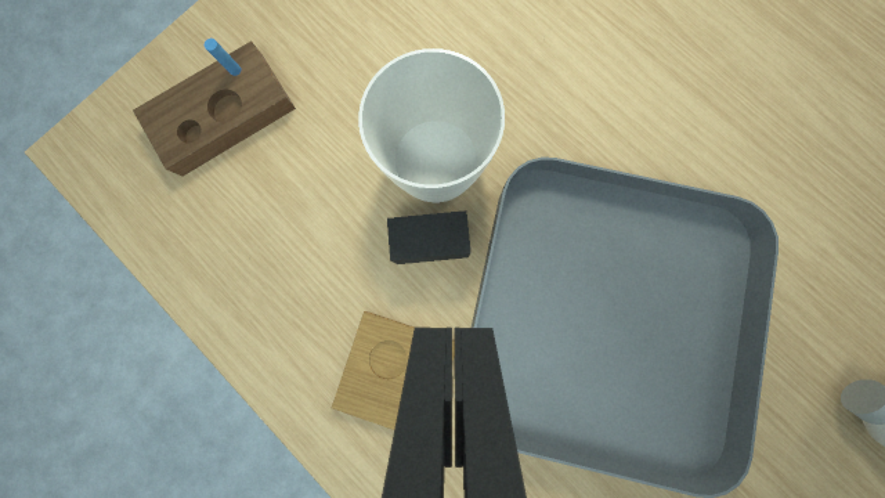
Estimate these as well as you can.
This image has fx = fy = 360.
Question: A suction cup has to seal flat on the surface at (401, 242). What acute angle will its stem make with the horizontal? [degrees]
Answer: 90

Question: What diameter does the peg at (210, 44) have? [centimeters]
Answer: 1.0

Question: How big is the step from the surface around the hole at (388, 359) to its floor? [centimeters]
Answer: 0.3

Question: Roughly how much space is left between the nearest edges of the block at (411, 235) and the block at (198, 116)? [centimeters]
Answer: 14.7

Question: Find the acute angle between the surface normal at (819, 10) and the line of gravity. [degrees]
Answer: 0

